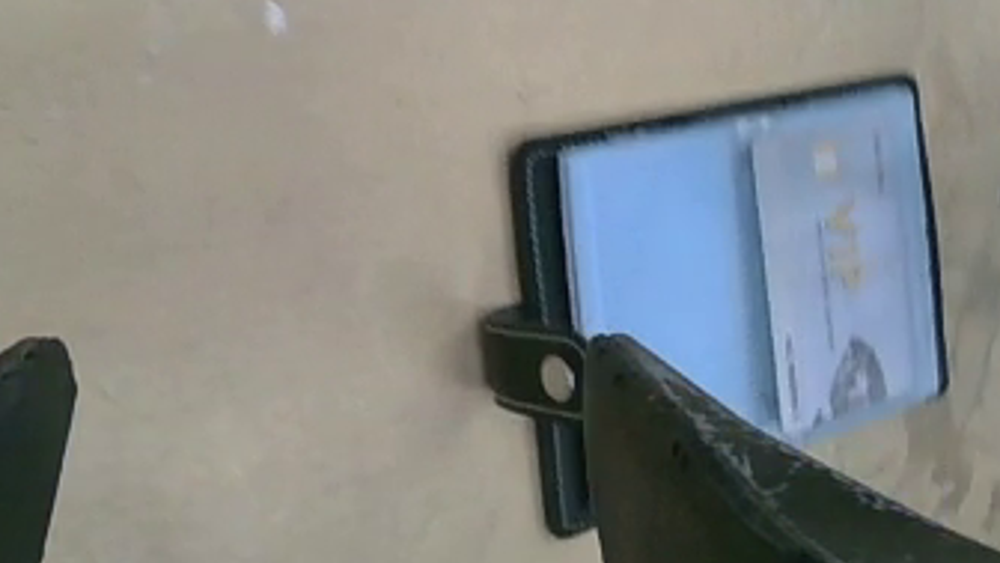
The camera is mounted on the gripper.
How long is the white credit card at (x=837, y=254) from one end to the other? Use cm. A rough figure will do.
9 cm
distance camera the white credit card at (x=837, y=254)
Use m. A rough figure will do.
0.34 m
